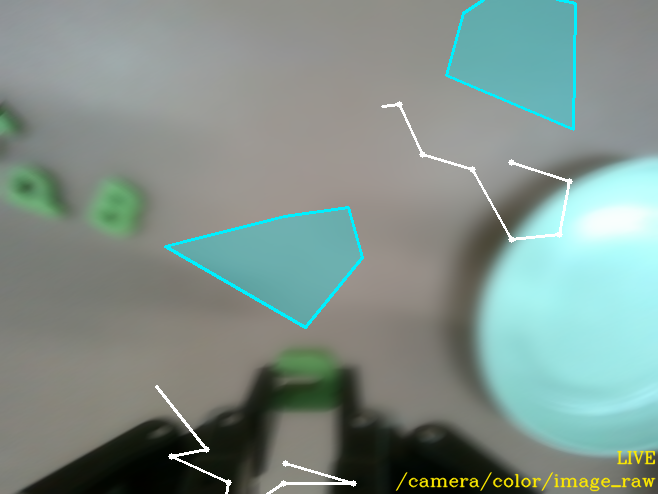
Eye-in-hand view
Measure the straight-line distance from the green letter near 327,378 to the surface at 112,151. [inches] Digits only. 7.4
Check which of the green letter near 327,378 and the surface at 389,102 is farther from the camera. surface at 389,102
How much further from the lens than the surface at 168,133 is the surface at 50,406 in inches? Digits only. 1.7
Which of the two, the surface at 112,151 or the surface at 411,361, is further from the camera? surface at 411,361
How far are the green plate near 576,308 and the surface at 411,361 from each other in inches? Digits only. 4.5
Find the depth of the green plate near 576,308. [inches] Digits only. 10.3
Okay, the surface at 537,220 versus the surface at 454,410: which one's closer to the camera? surface at 537,220
